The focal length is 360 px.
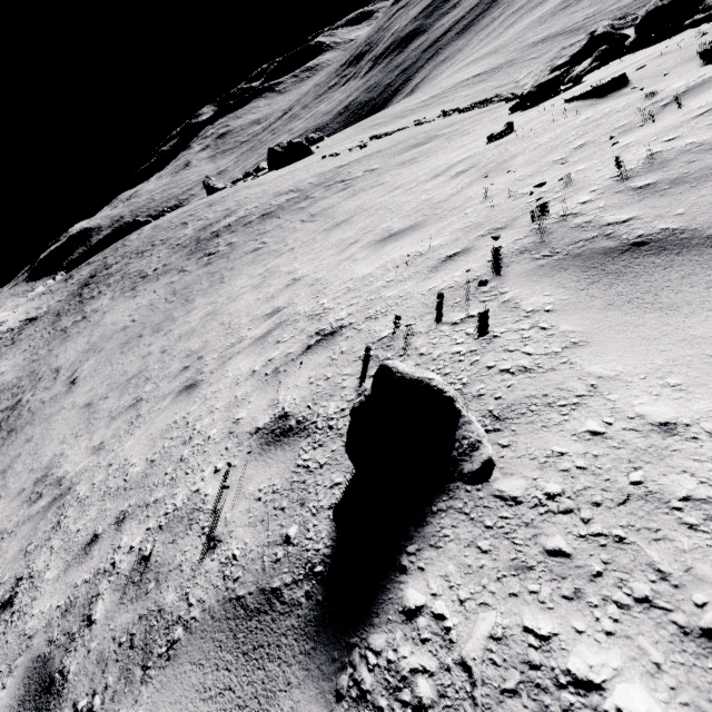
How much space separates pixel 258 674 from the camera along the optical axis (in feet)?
4.17

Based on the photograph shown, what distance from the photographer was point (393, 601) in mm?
1157

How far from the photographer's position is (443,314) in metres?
2.30

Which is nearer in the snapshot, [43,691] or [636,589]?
[636,589]

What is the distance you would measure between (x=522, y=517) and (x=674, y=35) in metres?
12.7

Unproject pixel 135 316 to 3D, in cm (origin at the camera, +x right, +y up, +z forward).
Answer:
(-993, 177, 1600)

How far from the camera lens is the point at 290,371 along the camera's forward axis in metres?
3.13

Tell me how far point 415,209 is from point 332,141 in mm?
52314

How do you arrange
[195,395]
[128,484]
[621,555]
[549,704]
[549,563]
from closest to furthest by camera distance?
[549,704] < [621,555] < [549,563] < [128,484] < [195,395]

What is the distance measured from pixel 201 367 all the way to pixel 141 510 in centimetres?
378

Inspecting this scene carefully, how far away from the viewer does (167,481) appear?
312 centimetres

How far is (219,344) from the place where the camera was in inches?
272

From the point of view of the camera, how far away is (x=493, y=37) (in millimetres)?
76812

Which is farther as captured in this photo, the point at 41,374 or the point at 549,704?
the point at 41,374

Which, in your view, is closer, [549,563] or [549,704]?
[549,704]

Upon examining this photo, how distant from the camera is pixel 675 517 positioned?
872mm

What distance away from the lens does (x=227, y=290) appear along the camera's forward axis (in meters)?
11.0

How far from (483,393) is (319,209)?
1361 cm

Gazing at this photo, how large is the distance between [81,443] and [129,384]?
5.79ft

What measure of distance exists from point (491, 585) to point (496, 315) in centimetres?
142

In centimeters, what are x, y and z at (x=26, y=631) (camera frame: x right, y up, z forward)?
(-255, -213, 275)

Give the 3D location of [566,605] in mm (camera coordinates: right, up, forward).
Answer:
(523, -620, 883)

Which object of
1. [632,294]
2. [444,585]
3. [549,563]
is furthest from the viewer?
[632,294]
